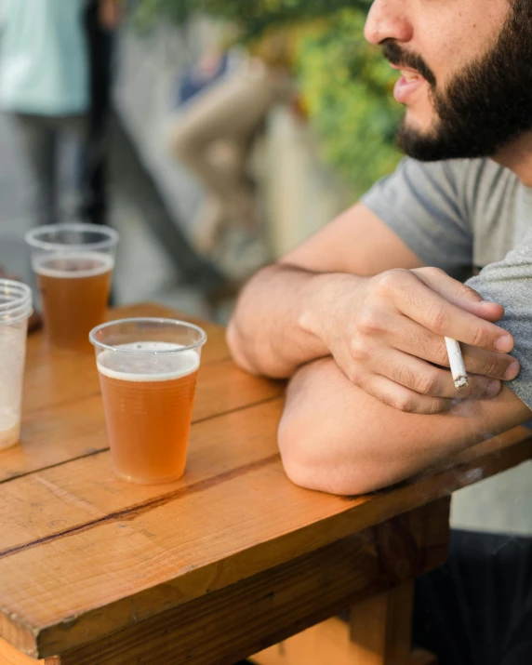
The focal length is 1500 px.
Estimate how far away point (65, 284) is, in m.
1.35
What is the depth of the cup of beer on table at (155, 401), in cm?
107.2
